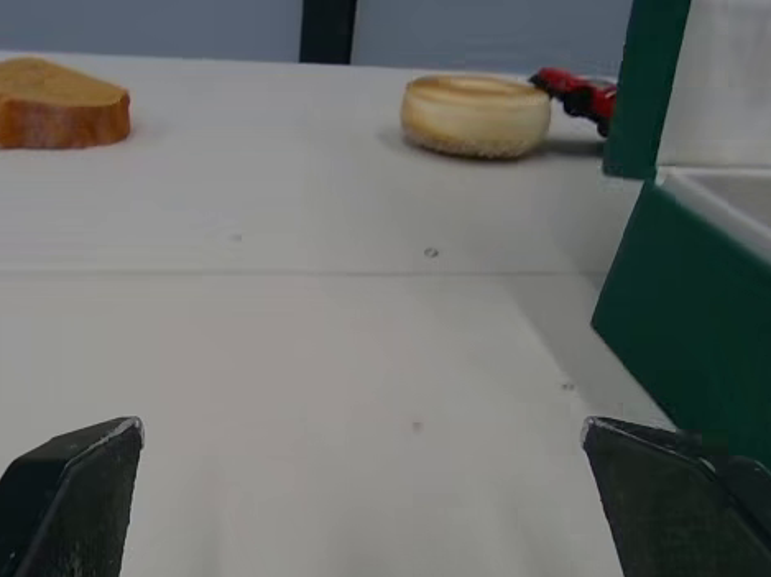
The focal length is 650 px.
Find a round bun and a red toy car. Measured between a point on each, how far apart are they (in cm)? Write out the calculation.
Round bun: pixel (456, 114), depth ≈ 37.8 cm
Red toy car: pixel (587, 97), depth ≈ 39.4 cm
Gap in the image plane ≈ 8.6 cm
Depth gap = 39.4 − 37.8 = 1.6 cm
Total distance = √(gap in the image plane² + depth gap²) = √(8.6² + 1.6²) = 8.7 cm
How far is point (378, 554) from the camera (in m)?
0.16
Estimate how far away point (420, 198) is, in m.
0.34
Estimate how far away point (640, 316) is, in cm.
22.1
